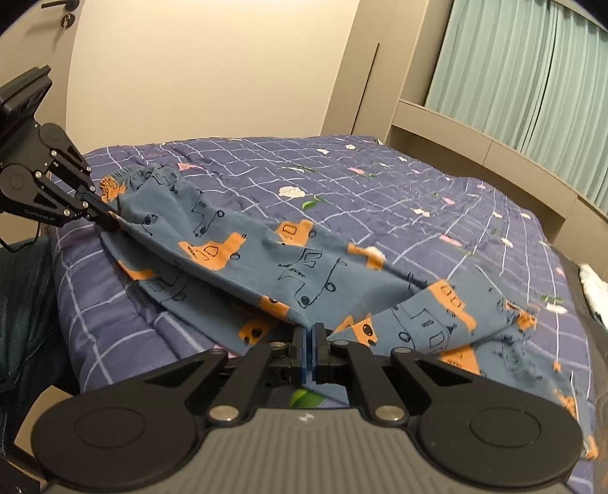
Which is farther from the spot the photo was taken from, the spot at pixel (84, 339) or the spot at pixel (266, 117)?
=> the spot at pixel (266, 117)
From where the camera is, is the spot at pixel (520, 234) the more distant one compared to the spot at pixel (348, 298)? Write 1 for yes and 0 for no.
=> 1
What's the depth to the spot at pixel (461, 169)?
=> 1661 mm
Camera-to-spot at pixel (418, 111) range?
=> 1608 mm
